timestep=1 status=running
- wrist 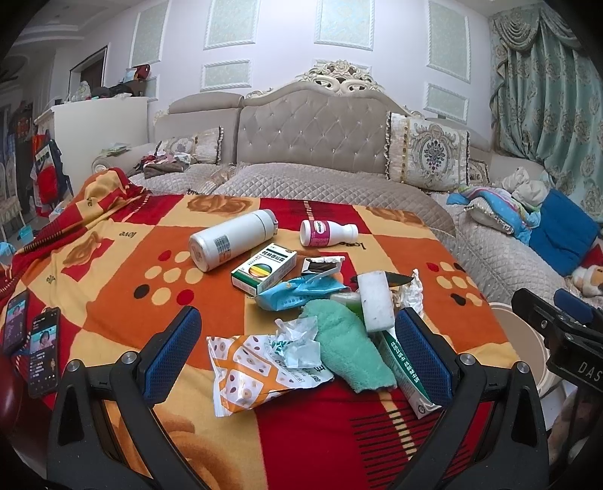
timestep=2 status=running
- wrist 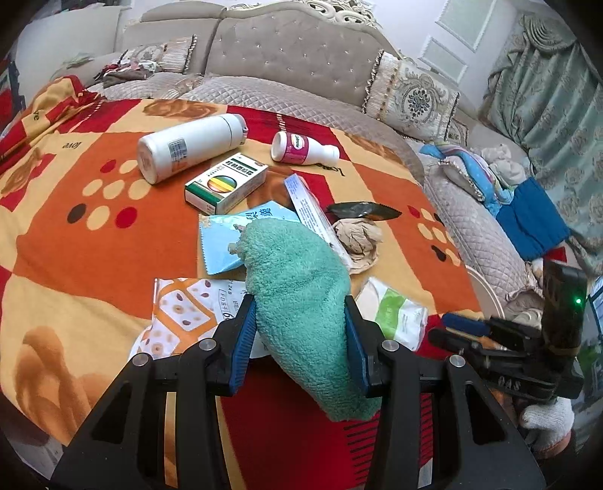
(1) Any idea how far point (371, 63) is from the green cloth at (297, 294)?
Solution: ~1659 millimetres
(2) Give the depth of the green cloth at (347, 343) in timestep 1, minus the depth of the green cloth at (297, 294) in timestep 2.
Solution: 99 millimetres
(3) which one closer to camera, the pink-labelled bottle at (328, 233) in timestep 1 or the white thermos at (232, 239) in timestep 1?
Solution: the white thermos
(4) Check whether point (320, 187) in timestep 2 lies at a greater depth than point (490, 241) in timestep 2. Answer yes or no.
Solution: no
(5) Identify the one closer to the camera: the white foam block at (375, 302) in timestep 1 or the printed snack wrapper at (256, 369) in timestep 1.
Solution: the printed snack wrapper
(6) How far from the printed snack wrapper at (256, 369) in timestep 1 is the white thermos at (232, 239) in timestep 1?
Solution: ~237 millimetres
